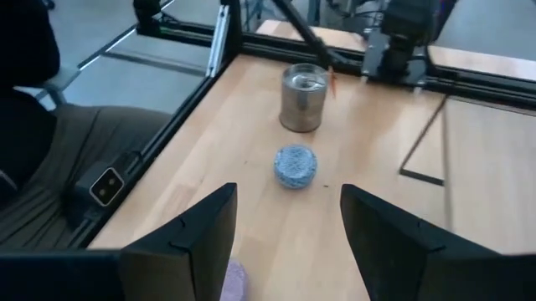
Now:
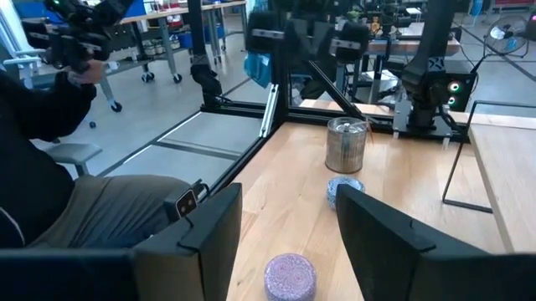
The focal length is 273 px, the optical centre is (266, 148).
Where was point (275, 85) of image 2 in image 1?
[224, 7]
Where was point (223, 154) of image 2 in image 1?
[184, 68]
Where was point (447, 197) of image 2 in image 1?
[406, 167]
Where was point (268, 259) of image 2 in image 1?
hidden
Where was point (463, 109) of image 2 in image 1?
[444, 21]
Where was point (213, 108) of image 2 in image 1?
[151, 30]
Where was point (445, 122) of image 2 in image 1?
[421, 64]
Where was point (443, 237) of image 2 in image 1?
on the gripper
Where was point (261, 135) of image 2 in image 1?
[209, 74]
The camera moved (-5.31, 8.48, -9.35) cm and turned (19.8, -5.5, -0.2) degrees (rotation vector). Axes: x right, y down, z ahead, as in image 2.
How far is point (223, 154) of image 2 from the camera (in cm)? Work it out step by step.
In image 1: (184, 68)
Lens distortion: small
Corrected for the turn = (184, 68) rotated by (-19.8, 5.5, 0.2) degrees = (215, 165)
Disparity in y = 165 - 154 = 11 px
Pixels from centre = 165 - 148 = 17 px
Depth = (focal length * move down - pixels from centre * move ahead) / disparity = (273 * 8.48 - 17 * (-9.35)) / 11 = (2315.04 - (-158.95)) / 11 = 2473.99 / 11 = 224.9 cm
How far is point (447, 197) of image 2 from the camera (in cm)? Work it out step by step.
In image 1: (406, 167)
Lens distortion: small
Corrected for the turn = (406, 167) rotated by (-19.8, 5.5, 0.2) degrees = (456, 273)
Disparity in y = 273 - 197 = 76 px
Pixels from centre = 273 - 148 = 125 px
Depth = (focal length * move down - pixels from centre * move ahead) / disparity = (273 * 8.48 - 125 * (-9.35)) / 76 = (2315.04 - (-1168.75)) / 76 = 3483.79 / 76 = 45.8 cm
